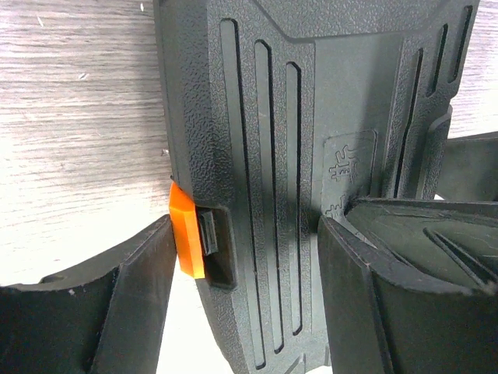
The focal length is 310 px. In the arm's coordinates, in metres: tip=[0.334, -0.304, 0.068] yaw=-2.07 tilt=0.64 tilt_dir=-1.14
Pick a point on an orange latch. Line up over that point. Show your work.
Orange latch: at (182, 206)
Where the gripper would land: (244, 222)
Offset right in the picture ~ -0.032 m
Offset up in the picture ~ 0.018 m
Picture right, in the arm's axes = (cos(yaw), sin(yaw)) = (cos(-2.07), sin(-2.07)) = (-0.479, -0.878)
Picture up, in the arm's axes = (-sin(yaw), cos(yaw)) = (0.878, -0.479)
Move = offset right * picture right + offset up * picture up = -0.032 * (-0.479, -0.878) + 0.018 * (0.878, -0.479) = (0.031, 0.019) m
New position = tip + move = (0.334, -0.304) + (0.031, 0.019) = (0.365, -0.285) m
Length of the move = sqrt(0.031**2 + 0.019**2) = 0.036 m
Lined up already (within 0.02 m)? 0.036 >= 0.02, so no
